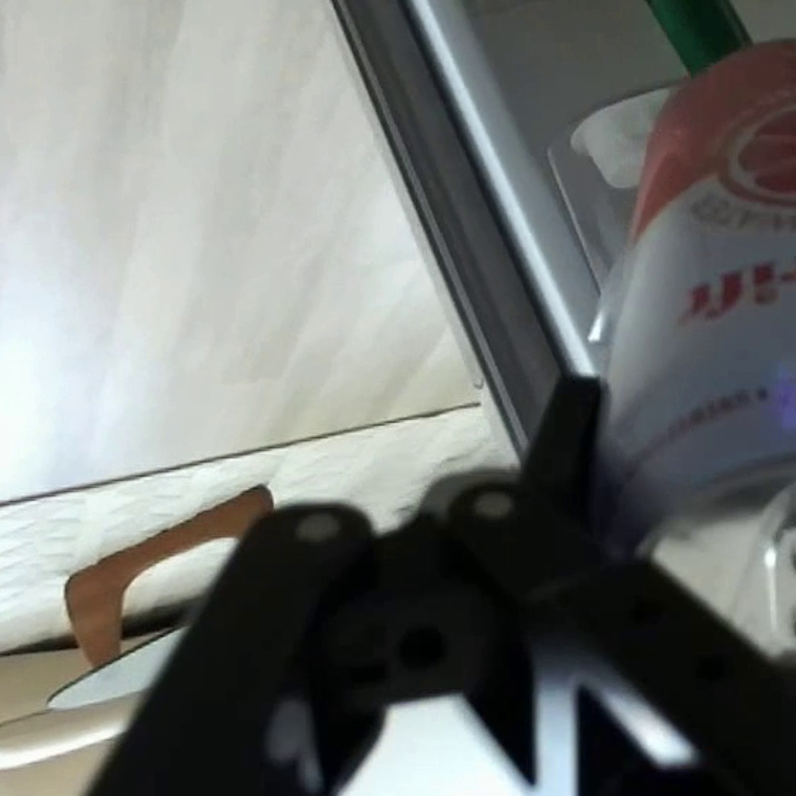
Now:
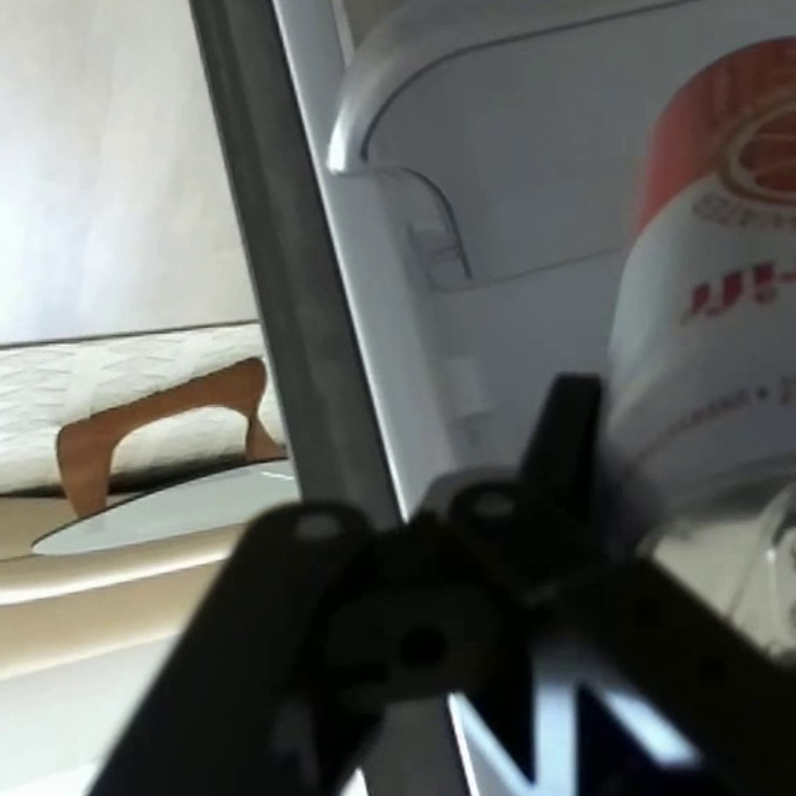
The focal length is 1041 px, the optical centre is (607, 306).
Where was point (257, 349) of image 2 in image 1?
[263, 477]
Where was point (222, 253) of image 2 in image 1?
[229, 387]
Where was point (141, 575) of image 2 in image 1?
hidden
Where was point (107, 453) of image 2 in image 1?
[117, 597]
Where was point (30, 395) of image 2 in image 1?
[40, 546]
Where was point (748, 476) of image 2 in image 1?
moved
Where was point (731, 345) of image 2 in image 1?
moved
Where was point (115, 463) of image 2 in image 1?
[125, 606]
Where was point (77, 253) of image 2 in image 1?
[92, 402]
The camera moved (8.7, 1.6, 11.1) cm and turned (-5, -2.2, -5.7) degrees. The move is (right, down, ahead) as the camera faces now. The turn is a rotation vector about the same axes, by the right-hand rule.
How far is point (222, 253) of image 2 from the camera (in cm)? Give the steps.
Same point in image 1: (229, 387)
Lens distortion: small
Without the rotation = (229, 387) rotated by (5, 2.2, 5.7) degrees = (273, 260)
Parallax in x = 273 - 222 = 51 px
Pixels from centre = 273 - 607 = -334 px
Depth = (focal length · move right - pixels from centre · move ahead) / parallax = (1041 · 8.7 - (-334) · 11.1) / 51 = (9056.7 - (-3707.4)) / 51 = 12764.1 / 51 = 250.3 cm
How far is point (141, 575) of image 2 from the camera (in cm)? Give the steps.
Same point in image 1: hidden, so can't triangulate
Estimated depth ≈ 333.5 cm
